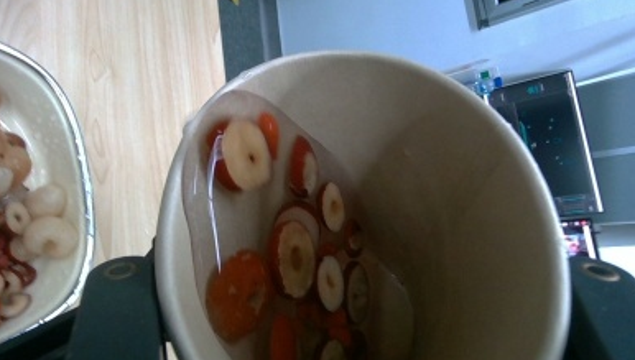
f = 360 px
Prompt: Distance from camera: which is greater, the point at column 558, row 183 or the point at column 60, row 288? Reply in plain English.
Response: The more distant is the point at column 558, row 183.

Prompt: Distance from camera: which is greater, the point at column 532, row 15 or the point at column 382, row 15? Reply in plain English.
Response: The more distant is the point at column 382, row 15.

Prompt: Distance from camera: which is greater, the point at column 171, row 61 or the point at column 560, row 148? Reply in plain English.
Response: The more distant is the point at column 560, row 148.

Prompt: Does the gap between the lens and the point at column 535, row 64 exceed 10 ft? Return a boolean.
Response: False

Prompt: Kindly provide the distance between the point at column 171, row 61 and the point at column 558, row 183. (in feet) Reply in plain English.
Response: ~5.5 ft

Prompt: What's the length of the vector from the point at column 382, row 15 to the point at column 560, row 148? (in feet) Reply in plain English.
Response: The distance is about 3.1 ft.

